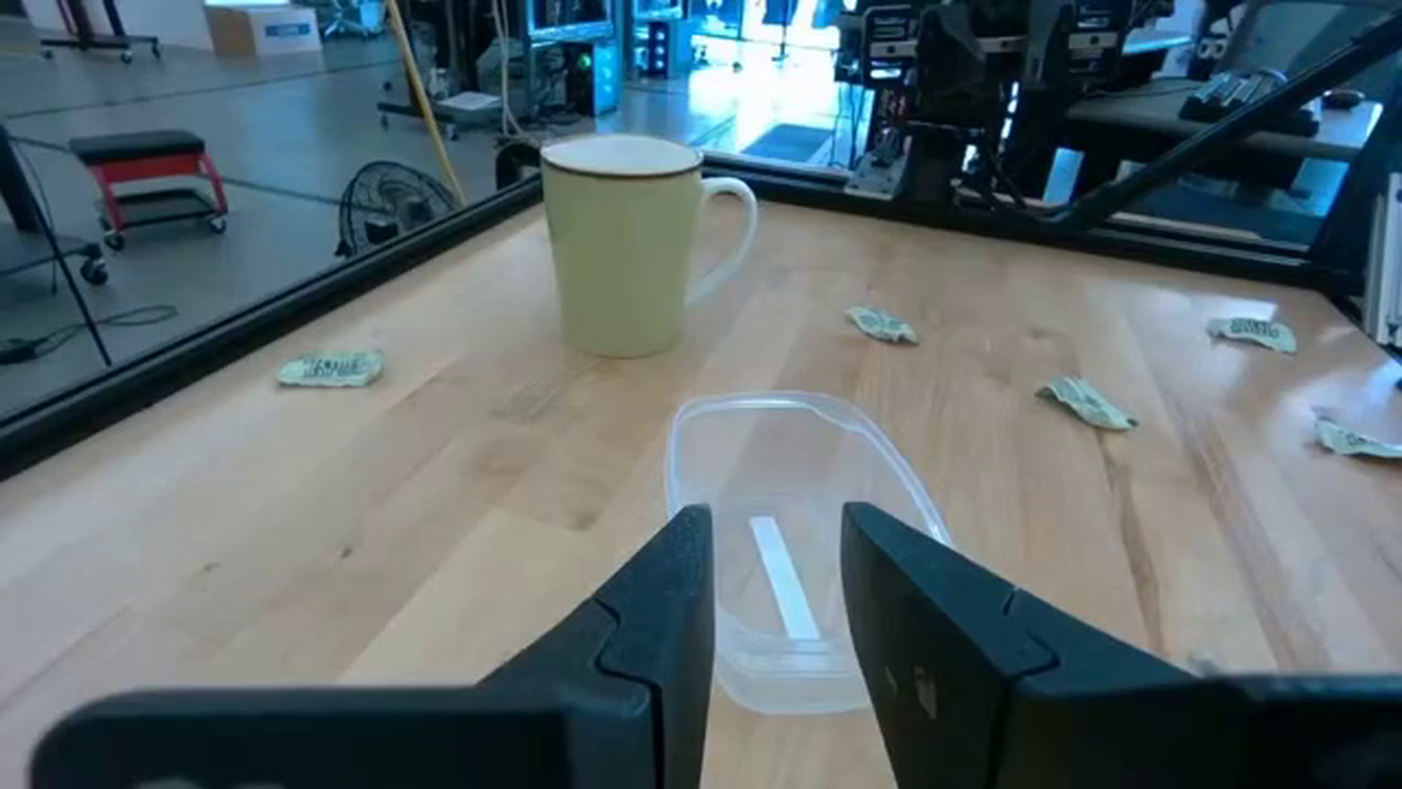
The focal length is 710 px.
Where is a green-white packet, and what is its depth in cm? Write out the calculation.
Position in the image: (1074, 393)
Edge pixels: (1052, 383), (1133, 426)
Size in the image = √((1133 - 1052)² + (426 - 383)²) = 92 px
Actual size ≈ 5.3 cm
Depth = focal length × actual size / size in the image = 710 × 5.3 / 92 = 40.9 cm
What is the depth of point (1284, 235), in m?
0.763
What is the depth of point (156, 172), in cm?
266.9
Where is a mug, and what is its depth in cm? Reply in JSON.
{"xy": [629, 189], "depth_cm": 38.5}
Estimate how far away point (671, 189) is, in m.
0.396
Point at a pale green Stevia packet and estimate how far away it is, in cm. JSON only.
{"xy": [1267, 332], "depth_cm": 54.3}
